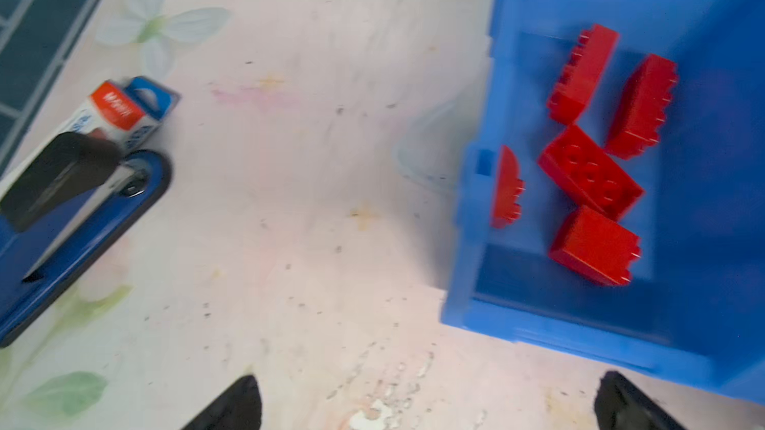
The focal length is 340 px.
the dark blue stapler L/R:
Left.
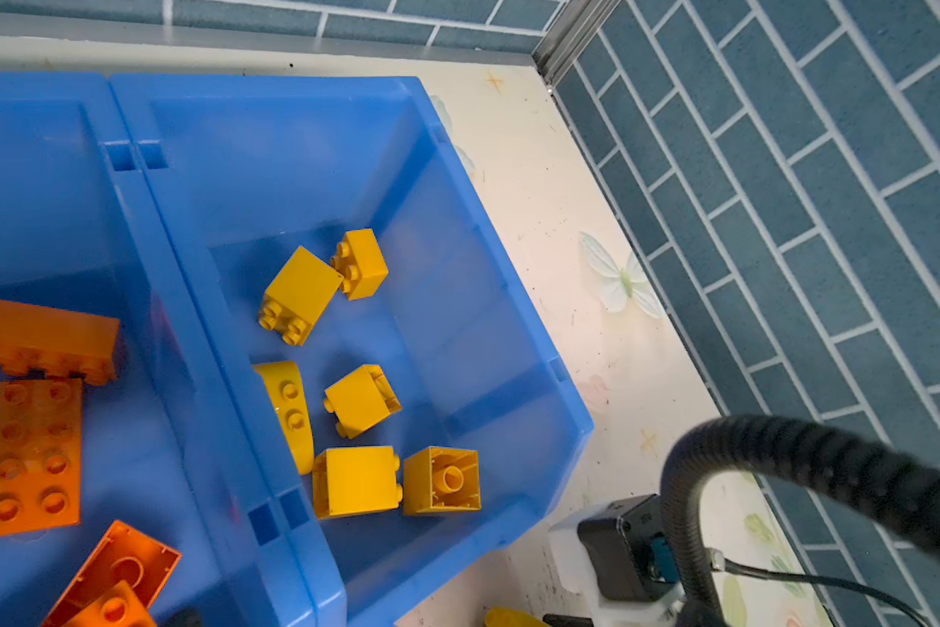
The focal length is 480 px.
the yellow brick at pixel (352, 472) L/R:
Left.
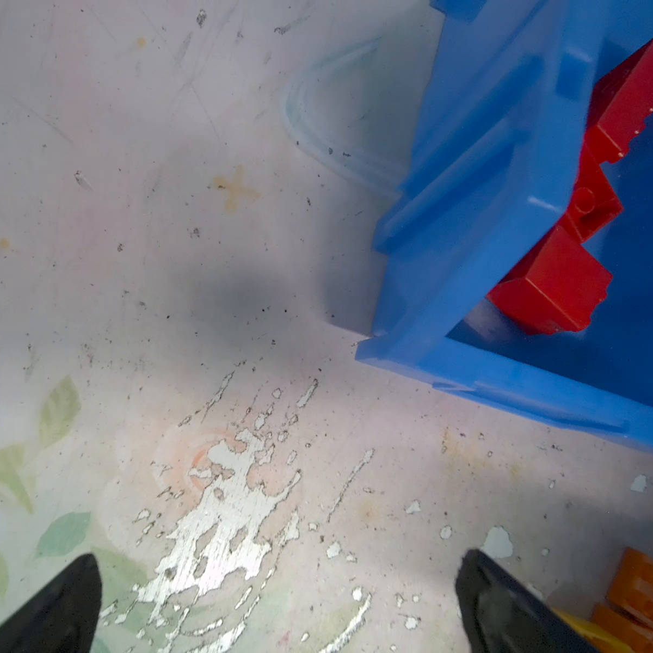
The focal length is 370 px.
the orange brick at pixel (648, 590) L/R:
Right.
